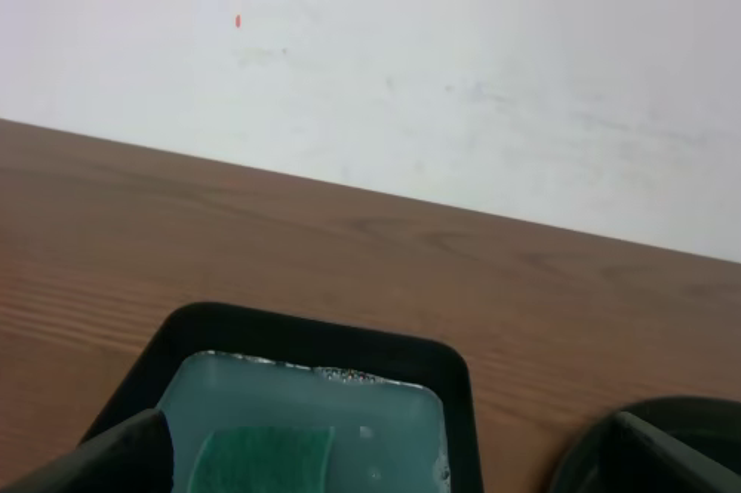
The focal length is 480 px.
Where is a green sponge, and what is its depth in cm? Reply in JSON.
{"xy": [257, 481], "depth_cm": 22.5}
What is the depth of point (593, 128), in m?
0.549
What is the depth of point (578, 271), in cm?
53.2
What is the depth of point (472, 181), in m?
0.593
